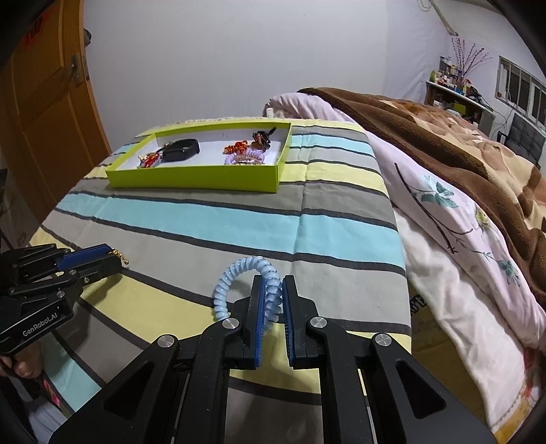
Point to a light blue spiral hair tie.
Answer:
[239, 275]

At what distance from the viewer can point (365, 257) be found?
0.161 metres

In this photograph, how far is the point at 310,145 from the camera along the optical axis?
30.6 cm

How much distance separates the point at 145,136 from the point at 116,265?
452 millimetres

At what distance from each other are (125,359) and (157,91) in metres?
1.385

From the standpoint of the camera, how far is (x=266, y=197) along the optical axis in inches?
8.72

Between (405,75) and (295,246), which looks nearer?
(295,246)

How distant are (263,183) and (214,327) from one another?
17.4cm

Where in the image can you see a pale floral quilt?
[461, 239]

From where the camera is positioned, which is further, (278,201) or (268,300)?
(278,201)

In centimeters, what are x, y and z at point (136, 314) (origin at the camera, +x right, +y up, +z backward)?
(-10.9, -6.8, -13.4)

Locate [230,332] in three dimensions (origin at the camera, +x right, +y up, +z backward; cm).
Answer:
(-1.4, -3.6, -6.7)

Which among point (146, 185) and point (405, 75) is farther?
point (405, 75)

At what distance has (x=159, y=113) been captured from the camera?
104.4 centimetres

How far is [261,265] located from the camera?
5.34 inches

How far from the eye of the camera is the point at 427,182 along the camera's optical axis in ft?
0.986

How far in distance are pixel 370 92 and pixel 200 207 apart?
70.25 inches

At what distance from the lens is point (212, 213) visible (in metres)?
0.209

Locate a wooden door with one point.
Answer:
(44,113)

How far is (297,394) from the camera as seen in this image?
0.095 m
